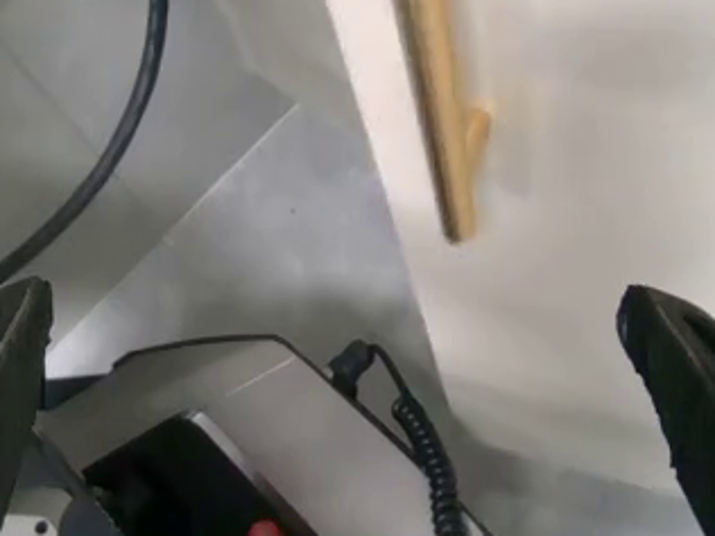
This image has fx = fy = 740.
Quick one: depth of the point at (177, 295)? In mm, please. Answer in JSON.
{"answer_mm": 931}
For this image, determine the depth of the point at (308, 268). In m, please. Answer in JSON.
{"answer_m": 0.897}
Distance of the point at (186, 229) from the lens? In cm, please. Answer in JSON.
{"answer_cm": 96.3}
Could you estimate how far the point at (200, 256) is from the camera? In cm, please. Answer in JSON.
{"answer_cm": 94.4}
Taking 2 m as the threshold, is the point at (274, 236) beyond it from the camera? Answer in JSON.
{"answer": false}
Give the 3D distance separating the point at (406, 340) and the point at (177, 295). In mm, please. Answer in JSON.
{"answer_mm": 301}
